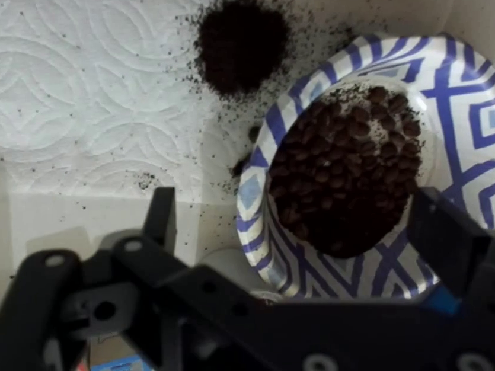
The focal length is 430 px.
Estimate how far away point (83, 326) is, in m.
0.112
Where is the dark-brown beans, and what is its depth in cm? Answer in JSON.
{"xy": [336, 164], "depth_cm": 23.1}
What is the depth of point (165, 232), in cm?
12.7
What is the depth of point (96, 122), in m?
0.201
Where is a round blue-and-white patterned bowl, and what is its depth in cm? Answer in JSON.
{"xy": [478, 121], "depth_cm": 21.6}
